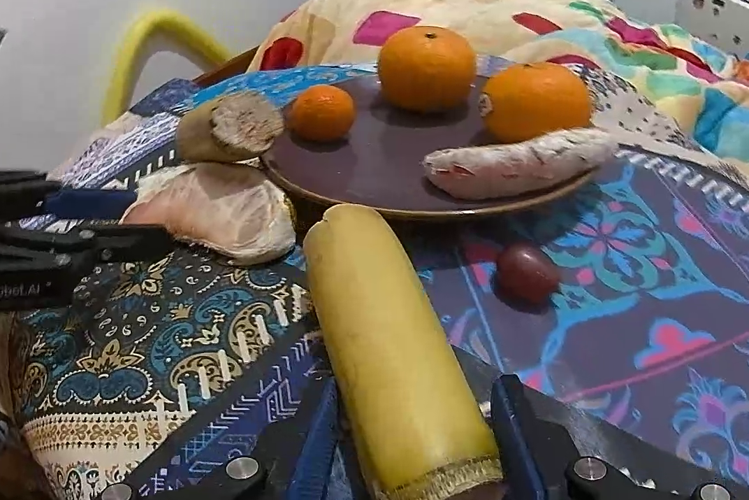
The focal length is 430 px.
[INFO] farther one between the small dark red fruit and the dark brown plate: the dark brown plate
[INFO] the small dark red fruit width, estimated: 2.5 centimeters
